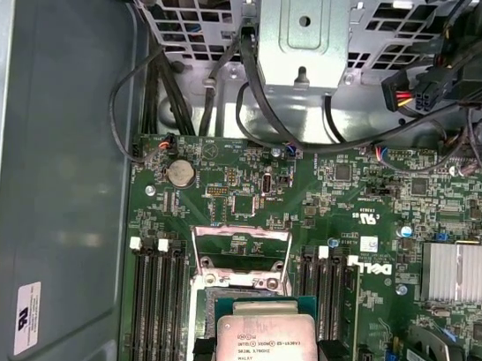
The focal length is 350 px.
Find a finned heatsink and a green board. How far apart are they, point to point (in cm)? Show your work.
Finned heatsink: at (455, 273), depth ≈ 24.9 cm
Green board: at (379, 203), depth ≈ 26.4 cm
Gap across the image ≈ 7.1 cm
Depth gap = 26.4 - 24.9 = 1.5 cm
Straight-line distance = sqrt(gap across the image^2 + depth gap^2) = sqrt(7.1^2 + 1.5^2) = 7.3 cm
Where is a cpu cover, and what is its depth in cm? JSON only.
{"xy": [242, 241], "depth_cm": 26.6}
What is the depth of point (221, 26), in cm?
22.8
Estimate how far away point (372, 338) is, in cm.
26.1
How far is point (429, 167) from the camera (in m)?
0.261
